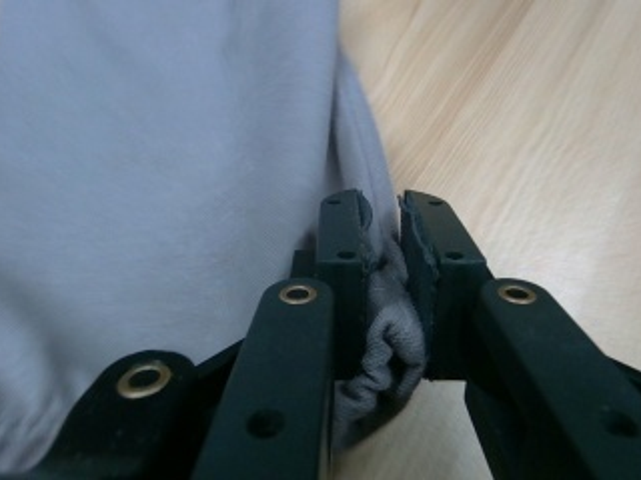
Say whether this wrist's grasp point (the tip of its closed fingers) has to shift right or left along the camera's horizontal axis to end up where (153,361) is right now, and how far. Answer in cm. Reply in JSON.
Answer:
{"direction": "left", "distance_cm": 3.7}

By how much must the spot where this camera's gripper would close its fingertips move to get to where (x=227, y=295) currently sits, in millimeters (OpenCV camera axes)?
(-38, 20, 17)

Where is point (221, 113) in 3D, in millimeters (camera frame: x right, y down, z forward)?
(-36, -47, 162)

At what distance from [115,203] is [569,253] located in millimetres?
147

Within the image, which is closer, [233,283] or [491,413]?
[491,413]

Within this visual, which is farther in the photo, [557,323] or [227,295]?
[227,295]

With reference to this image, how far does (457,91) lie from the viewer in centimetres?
16.6

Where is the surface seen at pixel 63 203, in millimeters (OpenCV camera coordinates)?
(-82, -12, 143)

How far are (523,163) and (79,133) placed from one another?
0.16 meters

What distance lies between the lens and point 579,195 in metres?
0.14

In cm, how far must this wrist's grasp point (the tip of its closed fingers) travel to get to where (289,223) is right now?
2.9

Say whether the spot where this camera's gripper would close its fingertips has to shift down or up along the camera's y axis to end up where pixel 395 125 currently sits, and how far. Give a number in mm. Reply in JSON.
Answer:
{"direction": "up", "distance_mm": 38}

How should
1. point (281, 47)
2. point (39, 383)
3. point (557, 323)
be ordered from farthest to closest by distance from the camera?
point (281, 47) > point (39, 383) > point (557, 323)

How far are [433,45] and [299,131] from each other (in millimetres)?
82

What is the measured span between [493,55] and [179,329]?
6.23 inches

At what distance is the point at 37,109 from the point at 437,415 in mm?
168

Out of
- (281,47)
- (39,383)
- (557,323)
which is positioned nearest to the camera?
(557,323)

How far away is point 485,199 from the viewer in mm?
145

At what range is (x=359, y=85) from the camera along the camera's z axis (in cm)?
15.9

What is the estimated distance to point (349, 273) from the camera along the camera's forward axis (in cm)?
8.3

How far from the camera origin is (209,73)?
0.17 m

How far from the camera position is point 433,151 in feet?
0.51

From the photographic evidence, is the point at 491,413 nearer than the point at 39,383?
Yes

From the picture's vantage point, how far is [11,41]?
0.17 meters

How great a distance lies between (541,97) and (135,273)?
0.520ft

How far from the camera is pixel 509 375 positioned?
62mm

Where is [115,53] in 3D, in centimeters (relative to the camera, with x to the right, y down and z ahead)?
(-7.9, -7.3, 17.3)
